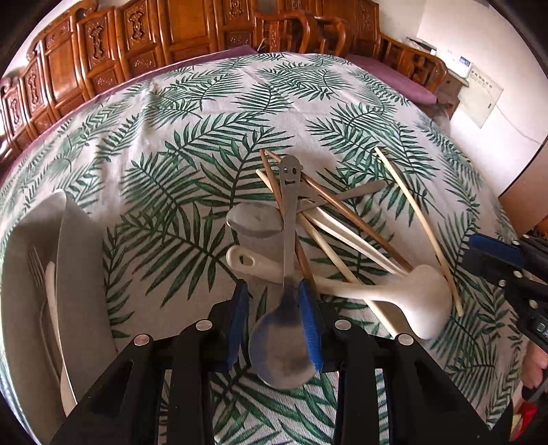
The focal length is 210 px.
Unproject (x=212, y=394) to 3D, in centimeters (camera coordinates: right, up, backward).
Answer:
(-3.7, -9.8, -9.6)

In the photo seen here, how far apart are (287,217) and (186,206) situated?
81 millimetres

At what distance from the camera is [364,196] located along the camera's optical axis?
171 millimetres

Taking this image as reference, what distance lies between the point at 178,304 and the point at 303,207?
11.2 centimetres

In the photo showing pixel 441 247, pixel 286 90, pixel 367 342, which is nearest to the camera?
pixel 367 342

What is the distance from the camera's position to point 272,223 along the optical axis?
13.8 cm

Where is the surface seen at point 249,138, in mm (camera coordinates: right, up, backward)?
(-25, 97, -199)

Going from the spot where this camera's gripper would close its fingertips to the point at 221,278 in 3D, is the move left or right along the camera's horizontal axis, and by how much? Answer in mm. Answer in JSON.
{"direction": "left", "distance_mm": 34}

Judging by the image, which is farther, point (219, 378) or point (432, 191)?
point (432, 191)

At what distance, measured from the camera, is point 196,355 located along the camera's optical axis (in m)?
0.06

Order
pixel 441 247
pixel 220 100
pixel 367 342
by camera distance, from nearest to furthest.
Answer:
pixel 367 342 → pixel 441 247 → pixel 220 100

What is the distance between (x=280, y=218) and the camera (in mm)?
145

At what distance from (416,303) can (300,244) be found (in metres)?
0.09

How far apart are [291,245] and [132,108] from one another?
344mm

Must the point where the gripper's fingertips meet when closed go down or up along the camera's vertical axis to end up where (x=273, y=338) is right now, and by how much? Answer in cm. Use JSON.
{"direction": "down", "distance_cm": 2.7}

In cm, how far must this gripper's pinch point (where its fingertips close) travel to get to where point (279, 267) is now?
1.4

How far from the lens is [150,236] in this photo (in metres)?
0.14

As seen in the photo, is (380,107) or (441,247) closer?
(441,247)

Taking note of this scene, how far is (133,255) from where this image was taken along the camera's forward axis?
0.13 meters

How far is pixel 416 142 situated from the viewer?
0.753 feet

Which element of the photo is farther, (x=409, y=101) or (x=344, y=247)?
(x=409, y=101)

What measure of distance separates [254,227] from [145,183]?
12.2cm

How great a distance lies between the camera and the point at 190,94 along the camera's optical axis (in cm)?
25.4

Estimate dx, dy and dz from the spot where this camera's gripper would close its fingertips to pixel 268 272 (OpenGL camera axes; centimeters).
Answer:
(-0.3, 1.0, -0.1)

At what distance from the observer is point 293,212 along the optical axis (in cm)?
14.6

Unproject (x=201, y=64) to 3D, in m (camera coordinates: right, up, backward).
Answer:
(-0.161, 0.374, -0.334)

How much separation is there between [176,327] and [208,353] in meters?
0.06
